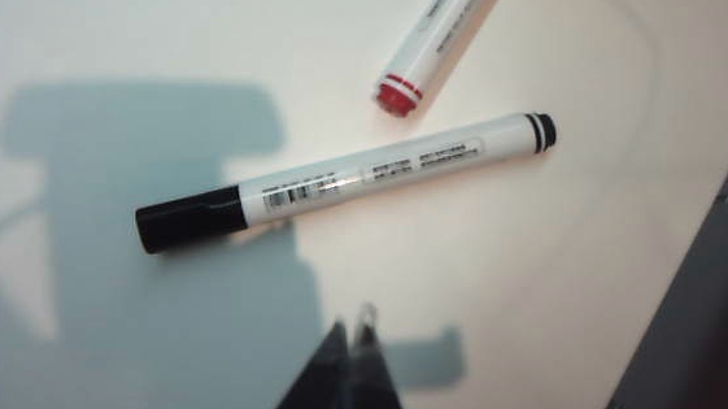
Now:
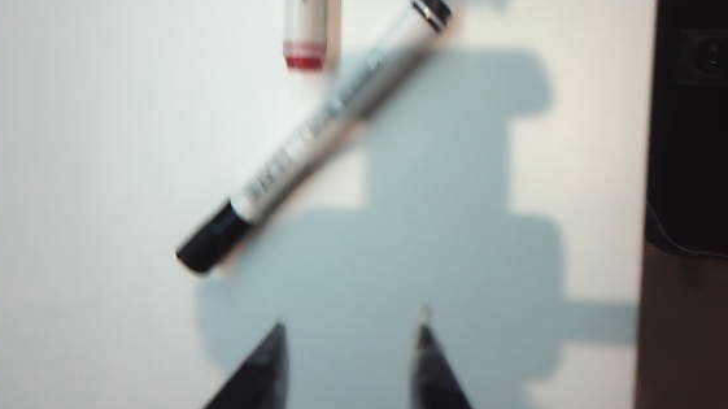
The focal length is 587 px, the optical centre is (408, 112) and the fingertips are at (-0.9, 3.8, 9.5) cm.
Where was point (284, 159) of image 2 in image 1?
[328, 181]
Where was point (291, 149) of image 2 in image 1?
[342, 178]
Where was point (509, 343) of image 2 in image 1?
out of view
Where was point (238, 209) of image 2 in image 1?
[245, 202]
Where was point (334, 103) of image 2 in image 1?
[413, 159]
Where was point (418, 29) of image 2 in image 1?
[525, 139]
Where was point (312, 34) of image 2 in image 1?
[425, 83]
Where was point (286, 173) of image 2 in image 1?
[324, 195]
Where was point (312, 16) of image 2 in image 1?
[435, 67]
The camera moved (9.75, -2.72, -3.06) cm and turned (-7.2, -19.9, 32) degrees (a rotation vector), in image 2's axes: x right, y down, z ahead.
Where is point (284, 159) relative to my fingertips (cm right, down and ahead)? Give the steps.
Same point in image 1: (328, 181)
Lens distortion: small
Without the rotation = (328, 181) rotated by (7.2, 19.9, -32) degrees = (553, 86)
Parallax in x = 553 - 284 = 269 px
Pixels from centre = 553 - 408 = 145 px
Depth = (focal length * move right - pixels from centre * move ahead) / parallax = (587 * 9.75 - 145 * (-3.06)) / 269 = (5723.25 - (-443.7)) / 269 = 6166.95 / 269 = 22.9 cm
Right of the camera = (x - centre x) * depth / focal length = (284 - 408) * 22.9 / 587 = -4.8 cm
Down from the camera = (y - centre y) * depth / focal length = (159 - 112) * 22.9 / 587 = 1.8 cm
From the fingertips = (right, down, depth) - fingertips = (-4.8, 1.8, 22.9) - (-0.9, 3.8, 9.5) = (-3.9, -2.0, 13.4) cm
Between the fingers? no
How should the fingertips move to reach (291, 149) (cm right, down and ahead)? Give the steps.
Same point in image 1: (342, 178)
Lens distortion: small
Without the rotation = (342, 178) rotated by (7.2, 19.9, -32) degrees = (564, 76)
Parallax in x = 564 - 291 = 273 px
Pixels from centre = 564 - 408 = 156 px
Depth = (focal length * move right - pixels from centre * move ahead) / parallax = (587 * 9.75 - 156 * (-3.06)) / 273 = (5723.25 - (-477.36)) / 273 = 6200.61 / 273 = 22.7 cm
Right of the camera = (x - centre x) * depth / focal length = (291 - 408) * 22.7 / 587 = -4.5 cm
Down from the camera = (y - centre y) * depth / focal length = (149 - 112) * 22.7 / 587 = 1.4 cm
From the fingertips = (right, down, depth) - fingertips = (-4.5, 1.4, 22.7) - (-0.9, 3.8, 9.5) = (-3.6, -2.4, 13.2) cm
Between the fingers? no
